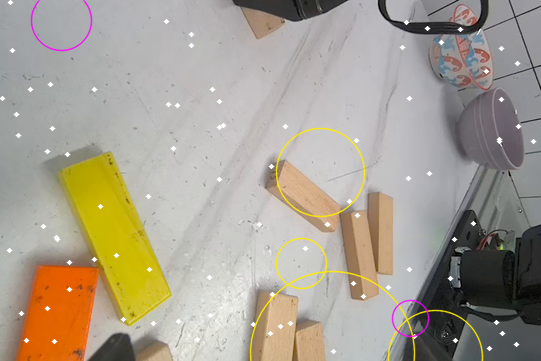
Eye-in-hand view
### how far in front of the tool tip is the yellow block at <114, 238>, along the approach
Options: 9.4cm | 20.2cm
9.4cm

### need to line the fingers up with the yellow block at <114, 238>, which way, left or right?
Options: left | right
left

